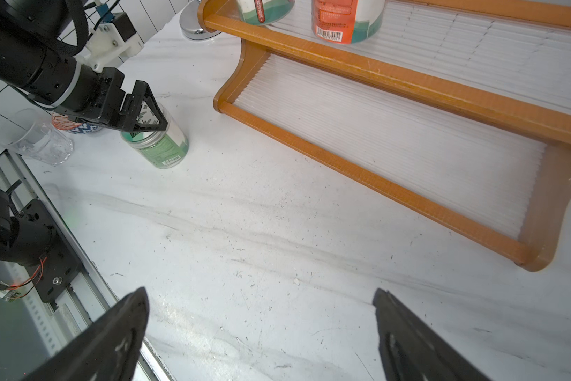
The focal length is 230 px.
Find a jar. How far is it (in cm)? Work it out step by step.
Position in the image: (162, 147)
Opposite edges: (141, 154), (178, 126)
Span in pixels = √((178 − 141)² + (154 − 126)²) = 46 px
Actual span ≈ 7.5 cm
Distance from the camera = focal length × actual span ÷ span in pixels = 230 × 7.5 ÷ 46 = 37.5 cm
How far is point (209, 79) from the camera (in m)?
0.527
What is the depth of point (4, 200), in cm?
33.9
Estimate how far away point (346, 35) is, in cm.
26.4
